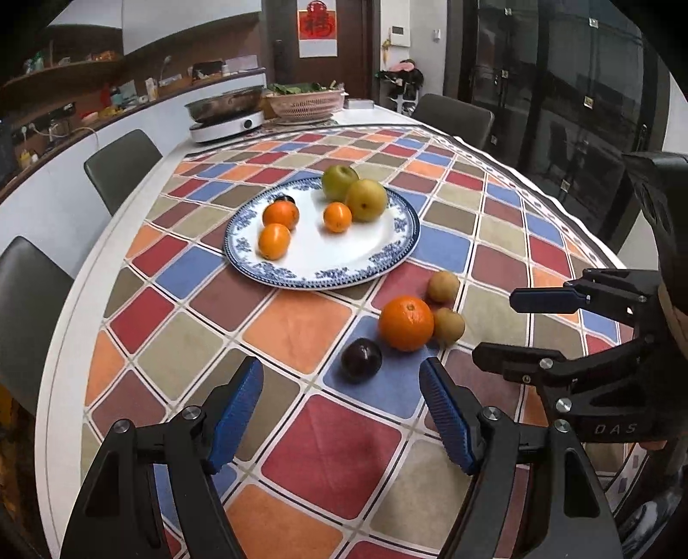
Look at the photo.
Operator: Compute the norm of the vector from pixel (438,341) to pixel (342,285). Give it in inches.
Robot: roughly 3.5 inches
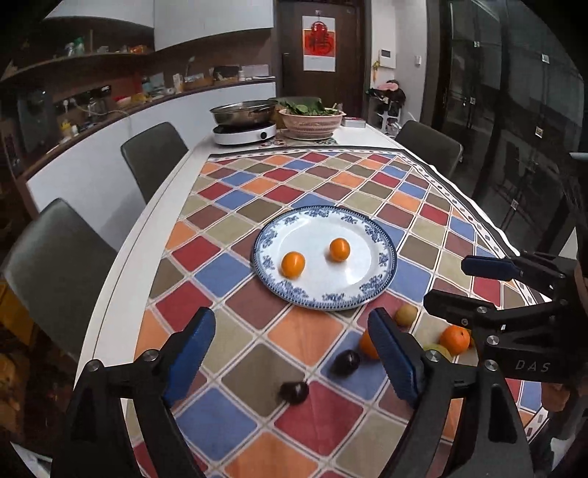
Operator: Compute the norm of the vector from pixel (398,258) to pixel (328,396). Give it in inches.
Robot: roughly 9.2 inches
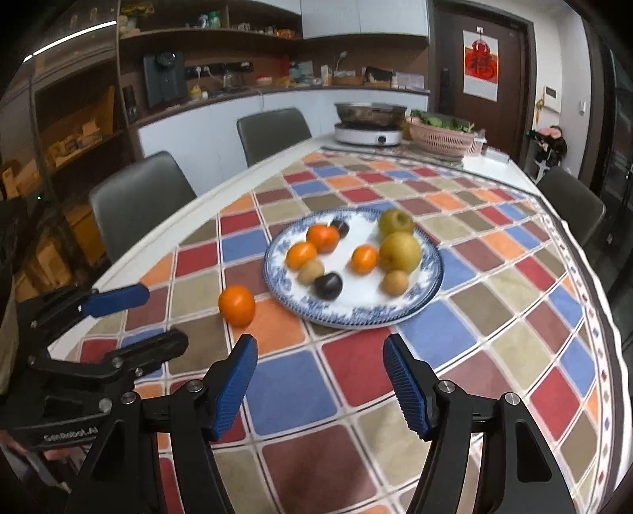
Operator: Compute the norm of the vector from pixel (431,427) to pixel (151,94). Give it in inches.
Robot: roughly 60.5 inches
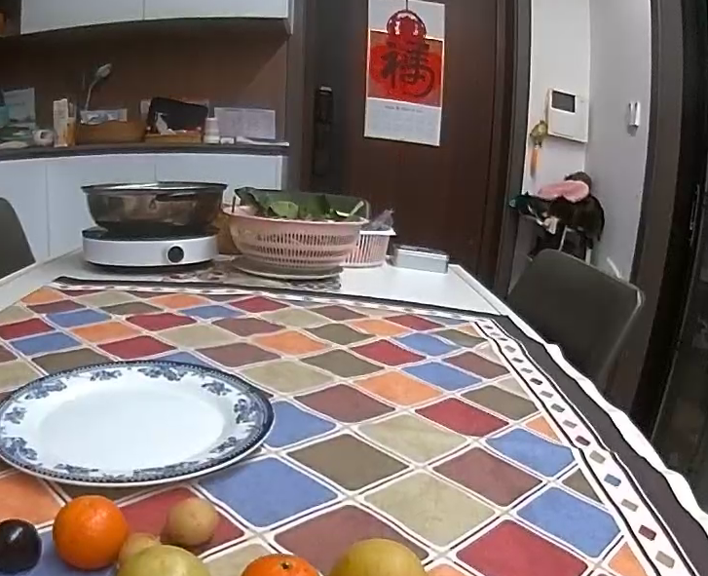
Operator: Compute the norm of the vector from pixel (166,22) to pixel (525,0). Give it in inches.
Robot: roughly 57.0 inches
